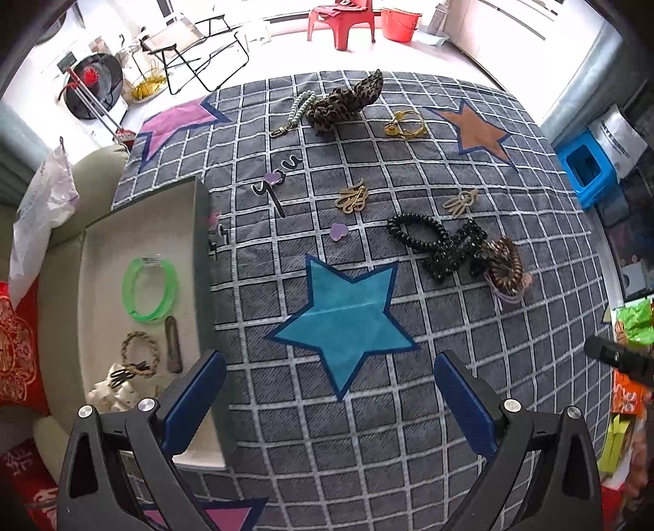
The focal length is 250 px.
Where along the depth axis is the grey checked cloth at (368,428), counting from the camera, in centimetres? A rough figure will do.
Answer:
roughly 20 centimetres
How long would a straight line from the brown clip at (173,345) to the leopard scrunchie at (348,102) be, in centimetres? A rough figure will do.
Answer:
roughly 33 centimetres
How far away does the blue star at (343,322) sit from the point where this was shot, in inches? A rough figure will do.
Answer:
roughly 9 inches
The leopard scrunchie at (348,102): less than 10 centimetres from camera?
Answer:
no
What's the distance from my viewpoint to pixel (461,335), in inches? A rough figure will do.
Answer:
roughly 9 inches
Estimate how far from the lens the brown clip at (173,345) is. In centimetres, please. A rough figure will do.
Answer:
roughly 21 centimetres
